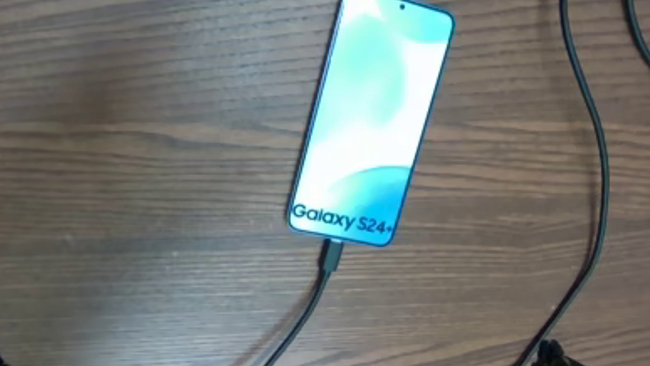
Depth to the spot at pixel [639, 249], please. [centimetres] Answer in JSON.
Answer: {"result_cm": 44.2}
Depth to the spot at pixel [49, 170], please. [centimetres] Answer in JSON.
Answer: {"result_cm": 31.6}
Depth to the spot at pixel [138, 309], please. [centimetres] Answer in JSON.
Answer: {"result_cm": 34.9}
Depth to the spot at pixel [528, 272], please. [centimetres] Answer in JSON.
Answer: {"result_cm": 42.0}
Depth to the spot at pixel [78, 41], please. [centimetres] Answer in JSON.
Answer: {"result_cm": 30.6}
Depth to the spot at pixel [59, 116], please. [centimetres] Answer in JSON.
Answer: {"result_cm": 31.2}
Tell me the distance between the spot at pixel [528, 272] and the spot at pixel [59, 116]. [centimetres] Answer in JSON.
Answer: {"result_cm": 34.4}
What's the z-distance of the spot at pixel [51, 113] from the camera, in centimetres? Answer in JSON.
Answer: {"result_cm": 31.0}
